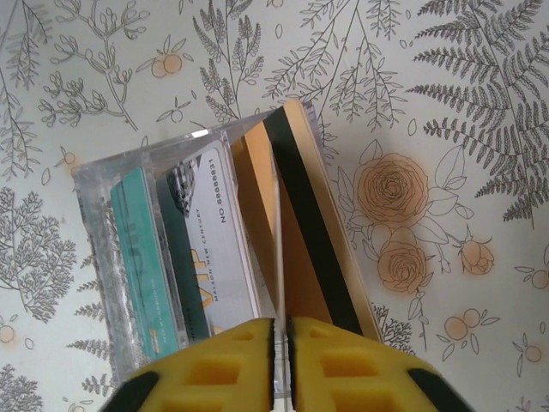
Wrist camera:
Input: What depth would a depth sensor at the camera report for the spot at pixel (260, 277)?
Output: 5.0 inches.
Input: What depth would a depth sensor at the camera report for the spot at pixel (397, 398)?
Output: 2.3 inches.
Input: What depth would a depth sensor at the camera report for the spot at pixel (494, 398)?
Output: 6.9 inches.
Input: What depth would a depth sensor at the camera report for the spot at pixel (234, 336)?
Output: 3.1 inches.
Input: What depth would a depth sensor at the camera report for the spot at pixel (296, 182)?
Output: 4.7 inches.
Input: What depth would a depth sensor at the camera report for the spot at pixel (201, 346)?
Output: 2.9 inches.
